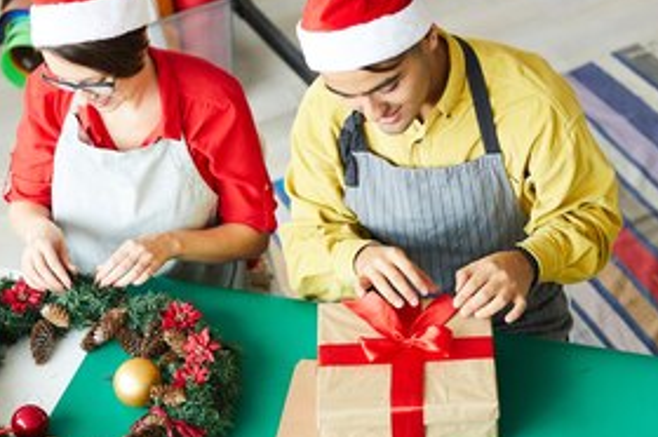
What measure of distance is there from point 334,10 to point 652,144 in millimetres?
1924

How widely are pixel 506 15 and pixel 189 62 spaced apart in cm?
194

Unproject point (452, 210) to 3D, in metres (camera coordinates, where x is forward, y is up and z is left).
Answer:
(2.62, 0.01, -0.18)

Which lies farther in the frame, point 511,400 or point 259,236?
point 259,236

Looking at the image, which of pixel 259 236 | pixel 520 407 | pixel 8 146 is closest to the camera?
pixel 520 407

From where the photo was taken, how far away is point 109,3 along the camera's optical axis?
2629 mm

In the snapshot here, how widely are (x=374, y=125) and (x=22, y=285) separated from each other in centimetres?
57

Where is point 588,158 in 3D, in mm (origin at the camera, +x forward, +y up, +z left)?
(2555, 87, -378)

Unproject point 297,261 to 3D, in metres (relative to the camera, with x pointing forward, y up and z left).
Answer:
(2.61, -0.06, 0.05)

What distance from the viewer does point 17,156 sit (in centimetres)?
285

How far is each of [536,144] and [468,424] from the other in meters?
0.46

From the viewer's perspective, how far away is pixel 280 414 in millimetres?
2416

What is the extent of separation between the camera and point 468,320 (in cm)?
236

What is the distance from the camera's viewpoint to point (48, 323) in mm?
2572

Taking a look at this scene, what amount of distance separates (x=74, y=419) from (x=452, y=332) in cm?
54

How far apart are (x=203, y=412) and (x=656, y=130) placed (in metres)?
2.10

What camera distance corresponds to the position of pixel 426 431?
2289mm

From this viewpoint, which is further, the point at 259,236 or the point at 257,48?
the point at 257,48

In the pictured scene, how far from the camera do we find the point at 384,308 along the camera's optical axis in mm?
2377

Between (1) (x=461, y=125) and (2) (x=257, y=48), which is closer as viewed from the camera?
(1) (x=461, y=125)

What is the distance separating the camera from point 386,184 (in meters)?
2.60

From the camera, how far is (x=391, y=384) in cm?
229

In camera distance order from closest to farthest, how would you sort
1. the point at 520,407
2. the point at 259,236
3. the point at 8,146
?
1. the point at 520,407
2. the point at 259,236
3. the point at 8,146
